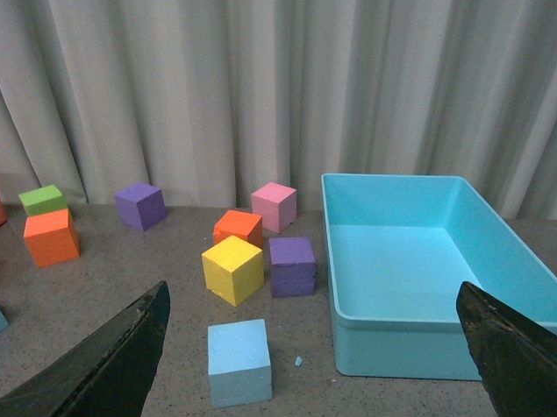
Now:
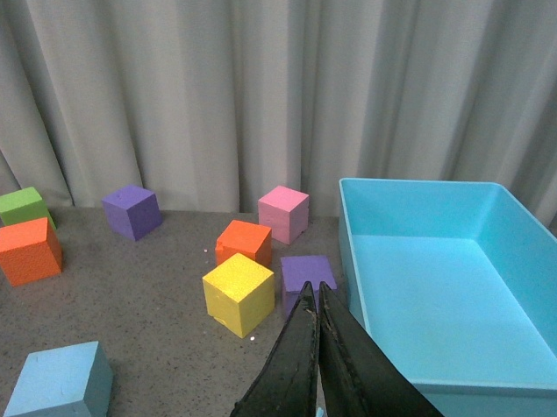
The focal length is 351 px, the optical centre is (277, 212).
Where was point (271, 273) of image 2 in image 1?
[260, 250]
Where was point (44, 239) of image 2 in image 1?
[66, 226]
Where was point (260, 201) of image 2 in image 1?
[254, 194]
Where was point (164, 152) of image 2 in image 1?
[169, 154]
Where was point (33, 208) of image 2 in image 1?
[55, 202]
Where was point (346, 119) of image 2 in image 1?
[329, 123]
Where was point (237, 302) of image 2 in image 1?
[230, 272]
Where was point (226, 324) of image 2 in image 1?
[222, 295]
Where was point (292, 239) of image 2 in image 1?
[282, 228]
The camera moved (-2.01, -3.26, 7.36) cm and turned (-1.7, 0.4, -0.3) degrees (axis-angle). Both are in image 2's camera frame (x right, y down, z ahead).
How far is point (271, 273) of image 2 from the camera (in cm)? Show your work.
Same point in image 1: (260, 250)
Lens distortion: small
Corrected for the turn = (260, 250) rotated by (1.7, -0.4, 0.3) degrees = (257, 239)
Disparity in y = 239 - 273 = -34 px
Pixels from centre = 239 - 212 = 27 px
Depth = (focal length * move down - pixels from centre * move ahead) / disparity = (351 * (-3.26) - 27 * 7.36) / (-34) = (-1144.26 - 198.72) / (-34) = -1342.98 / (-34) = 39.5 cm
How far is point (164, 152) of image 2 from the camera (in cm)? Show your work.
Same point in image 1: (169, 154)
Lens distortion: small
Corrected for the turn = (169, 154) rotated by (1.7, -0.4, 0.3) degrees = (166, 143)
Disparity in y = 143 - 152 = -9 px, too small to triangulate
Depth by eye ≈ 60.0 cm
